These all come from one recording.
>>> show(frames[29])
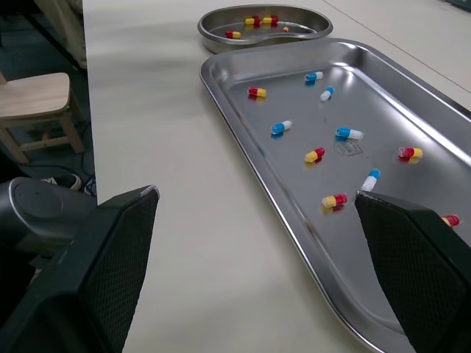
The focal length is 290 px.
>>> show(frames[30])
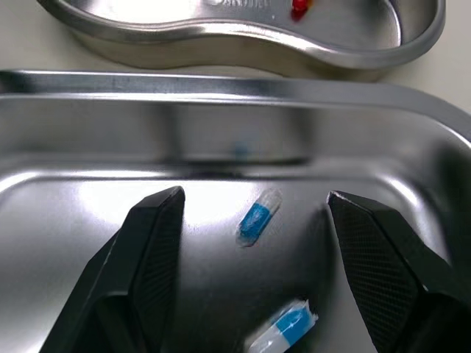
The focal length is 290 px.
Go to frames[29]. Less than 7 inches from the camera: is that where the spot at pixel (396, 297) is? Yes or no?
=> Yes
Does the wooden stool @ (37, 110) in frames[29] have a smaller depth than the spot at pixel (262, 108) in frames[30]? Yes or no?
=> No
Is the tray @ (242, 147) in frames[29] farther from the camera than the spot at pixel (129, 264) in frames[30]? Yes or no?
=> Yes
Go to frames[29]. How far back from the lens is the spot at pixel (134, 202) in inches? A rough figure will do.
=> 3 inches
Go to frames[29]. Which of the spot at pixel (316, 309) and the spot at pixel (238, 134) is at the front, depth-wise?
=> The spot at pixel (316, 309)
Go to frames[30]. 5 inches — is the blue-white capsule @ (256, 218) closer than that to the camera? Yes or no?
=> Yes
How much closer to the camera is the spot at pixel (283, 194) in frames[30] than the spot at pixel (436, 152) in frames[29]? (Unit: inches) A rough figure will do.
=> 6 inches
